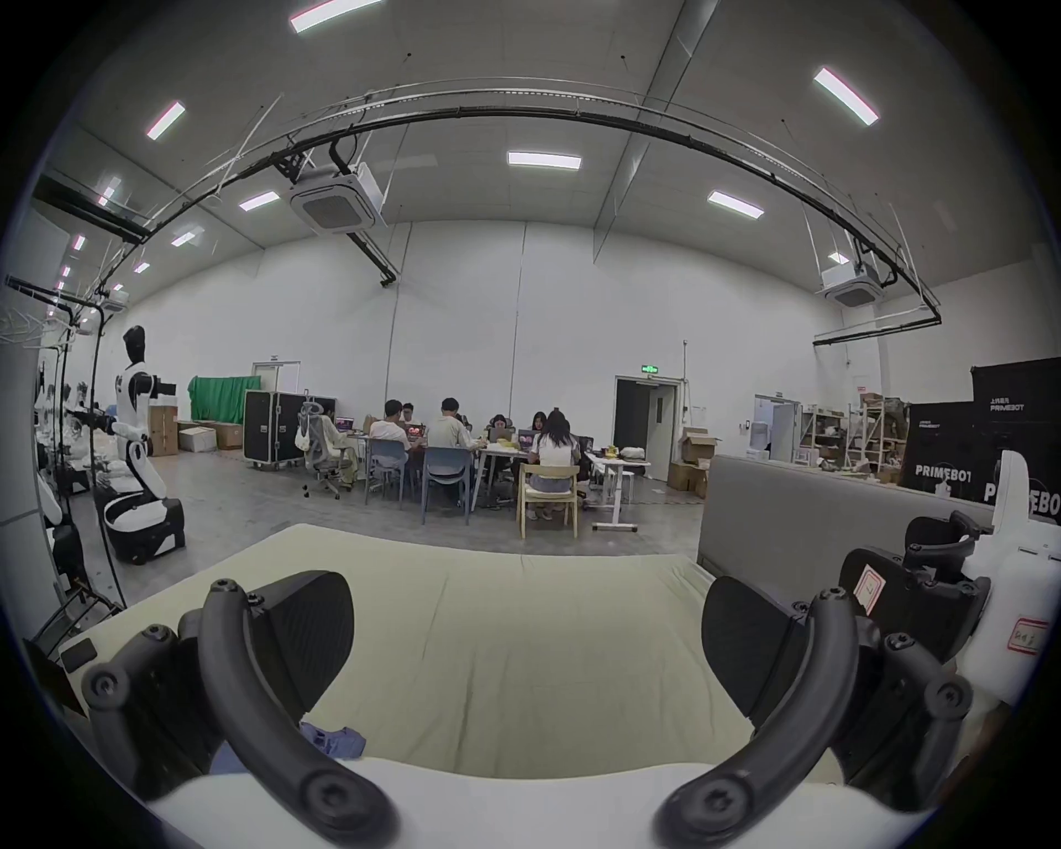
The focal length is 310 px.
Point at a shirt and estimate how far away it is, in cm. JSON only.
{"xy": [447, 431], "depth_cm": 317.6}
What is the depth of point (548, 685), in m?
0.567
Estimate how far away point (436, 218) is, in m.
5.901
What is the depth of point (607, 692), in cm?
53.5
